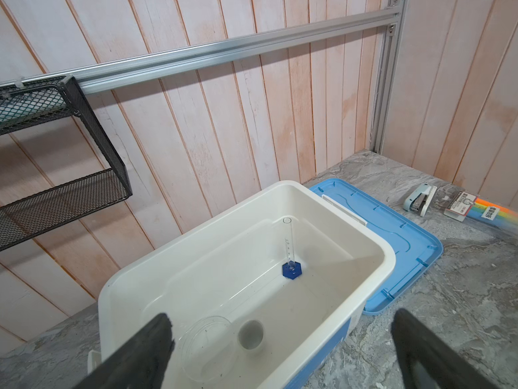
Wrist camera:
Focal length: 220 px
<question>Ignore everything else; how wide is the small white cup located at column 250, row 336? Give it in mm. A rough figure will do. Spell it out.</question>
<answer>forty-two millimetres</answer>
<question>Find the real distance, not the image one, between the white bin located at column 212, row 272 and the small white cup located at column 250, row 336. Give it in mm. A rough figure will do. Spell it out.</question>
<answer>one hundred sixteen millimetres</answer>
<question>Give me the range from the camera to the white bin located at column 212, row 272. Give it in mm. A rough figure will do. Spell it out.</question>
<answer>three hundred ninety-five millimetres</answer>
